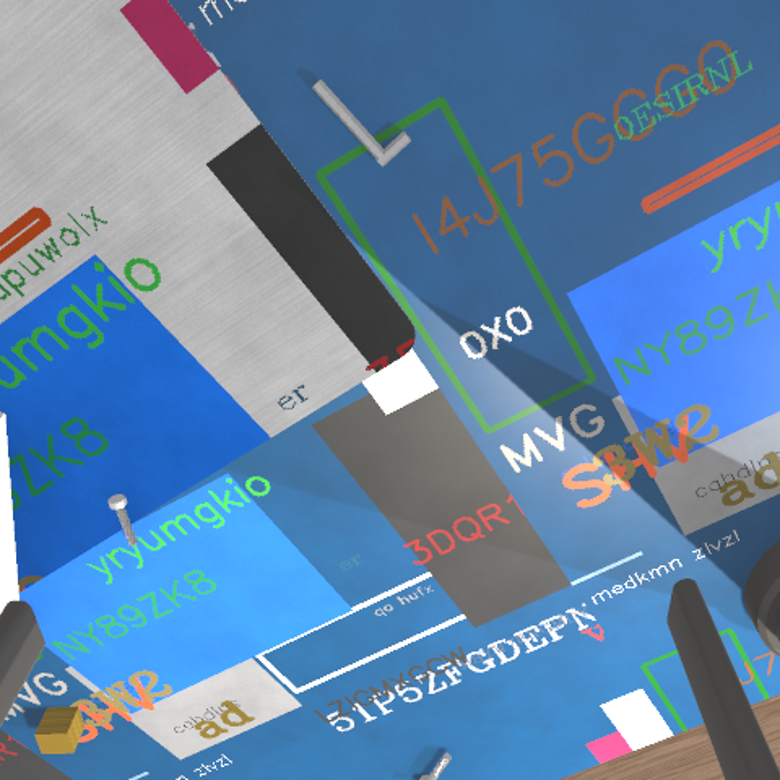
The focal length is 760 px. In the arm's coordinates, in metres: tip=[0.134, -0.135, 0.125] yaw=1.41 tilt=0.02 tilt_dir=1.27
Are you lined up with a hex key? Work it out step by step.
Hex key: at (358, 129)
Going straight down, the gripper lands at: (388, 184)
Error right in the image ~ -0.011 m
Error up in the image ~ 0.022 m
Image right, in the arm's axes = (cos(yaw), sin(yaw)) = (cos(1.41), sin(1.41)) = (0.160, 0.987)
Image up, in the arm's axes = (-sin(yaw), cos(yaw)) = (-0.987, 0.160)
Move = error right * image right + error up * image up = -0.011 * (0.160, 0.987) + 0.022 * (-0.987, 0.160) = (-0.023, -0.007) m
Target = tip + move = (0.134, -0.135) + (-0.023, -0.007) = (0.111, -0.142) m
Distance to move = sqrt((-0.023)**2 + (-0.007)**2) = 0.024 m
Lined up (within 0.02 m)? 0.024 >= 0.02, so no
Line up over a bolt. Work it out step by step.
Bolt: at (119, 507)
Going straight down, the gripper lands at: (388, 184)
Error right in the image ~ -0.129 m
Error up in the image ~ -0.141 m
Image right, in the arm's axes = (cos(yaw), sin(yaw)) = (cos(1.41), sin(1.41)) = (0.160, 0.987)
Image up, in the arm's axes = (-sin(yaw), cos(yaw)) = (-0.987, 0.160)
Move = error right * image right + error up * image up = -0.129 * (0.160, 0.987) + (-0.141) * (-0.987, 0.160) = (0.119, -0.150) m
Target = tip + move = (0.134, -0.135) + (0.119, -0.150) = (0.253, -0.285) m
Distance to move = sqrt(0.119**2 + (-0.150)**2) = 0.191 m
Lined up before moving (within 0.02 m)? 0.191 >= 0.02, so no
